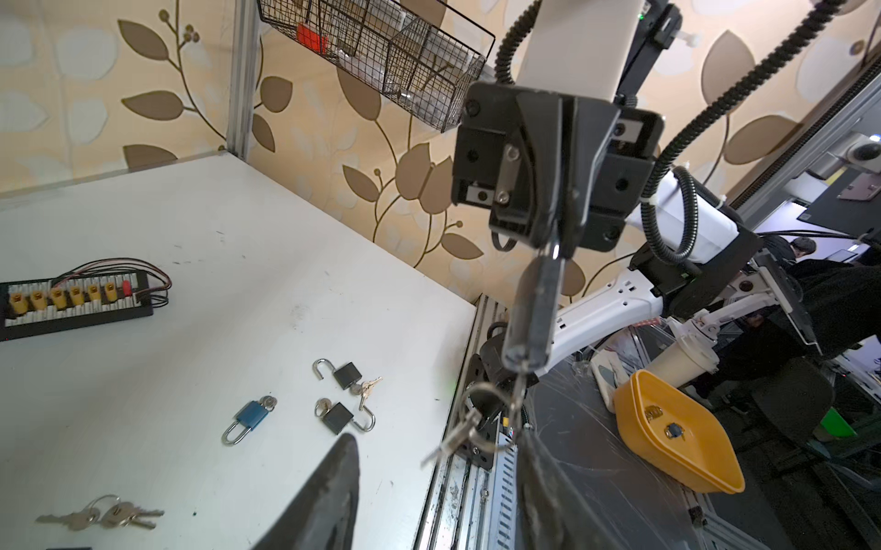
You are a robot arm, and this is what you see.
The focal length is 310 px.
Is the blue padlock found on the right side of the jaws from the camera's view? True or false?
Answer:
false
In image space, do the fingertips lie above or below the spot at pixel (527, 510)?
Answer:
above
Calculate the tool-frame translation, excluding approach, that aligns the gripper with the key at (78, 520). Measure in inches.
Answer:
12.2 inches to the left / 8.2 inches down
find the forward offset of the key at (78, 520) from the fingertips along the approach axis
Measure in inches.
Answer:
3.6 inches
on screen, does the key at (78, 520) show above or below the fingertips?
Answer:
below
